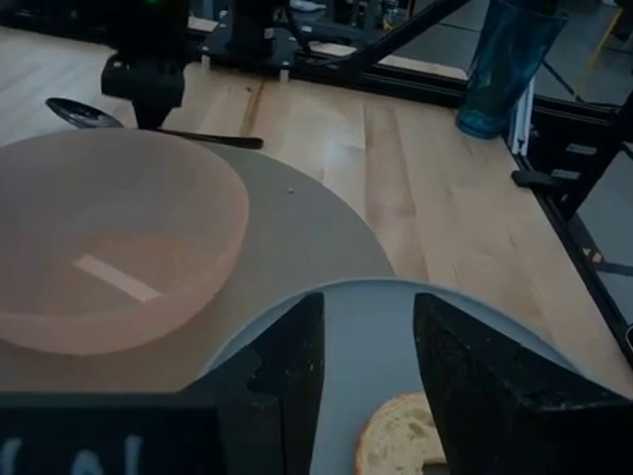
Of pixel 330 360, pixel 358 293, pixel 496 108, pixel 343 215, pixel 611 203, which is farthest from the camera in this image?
pixel 611 203

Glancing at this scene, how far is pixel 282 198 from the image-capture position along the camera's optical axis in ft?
1.326

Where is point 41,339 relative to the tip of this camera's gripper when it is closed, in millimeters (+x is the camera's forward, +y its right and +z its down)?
(111, -154, 31)

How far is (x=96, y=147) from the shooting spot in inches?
12.51

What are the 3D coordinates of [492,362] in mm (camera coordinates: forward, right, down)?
(67, 28, 20)

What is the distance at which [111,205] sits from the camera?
34.3 centimetres

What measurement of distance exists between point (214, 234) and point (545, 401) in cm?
28.1

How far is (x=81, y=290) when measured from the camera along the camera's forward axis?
0.294m

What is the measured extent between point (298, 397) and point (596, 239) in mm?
2433

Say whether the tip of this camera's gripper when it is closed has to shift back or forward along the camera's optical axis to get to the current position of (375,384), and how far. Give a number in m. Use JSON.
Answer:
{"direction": "forward", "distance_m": 0.166}

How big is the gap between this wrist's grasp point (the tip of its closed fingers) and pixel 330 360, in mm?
185

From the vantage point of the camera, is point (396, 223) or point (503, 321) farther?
point (396, 223)

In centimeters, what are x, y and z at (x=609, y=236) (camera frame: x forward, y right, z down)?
(209.7, 150.0, -0.4)

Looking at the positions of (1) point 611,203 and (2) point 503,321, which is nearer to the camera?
(2) point 503,321

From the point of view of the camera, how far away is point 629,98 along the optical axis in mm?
637

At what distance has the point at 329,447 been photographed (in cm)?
24.2

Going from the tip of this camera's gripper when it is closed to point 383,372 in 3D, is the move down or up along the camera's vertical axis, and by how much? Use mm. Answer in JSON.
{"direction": "down", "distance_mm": 70}

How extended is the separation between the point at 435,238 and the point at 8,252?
1.085ft

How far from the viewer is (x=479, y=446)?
0.228 ft

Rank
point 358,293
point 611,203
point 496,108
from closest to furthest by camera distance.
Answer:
1. point 358,293
2. point 496,108
3. point 611,203

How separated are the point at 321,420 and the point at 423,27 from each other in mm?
528

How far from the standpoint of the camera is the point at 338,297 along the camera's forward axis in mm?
319

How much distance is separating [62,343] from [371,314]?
19.3 centimetres

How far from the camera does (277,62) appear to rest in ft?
1.983

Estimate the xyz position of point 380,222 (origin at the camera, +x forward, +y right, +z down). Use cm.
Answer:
(40.2, 6.1, -1.4)

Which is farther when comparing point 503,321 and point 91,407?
point 503,321

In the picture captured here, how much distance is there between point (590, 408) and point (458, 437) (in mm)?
39
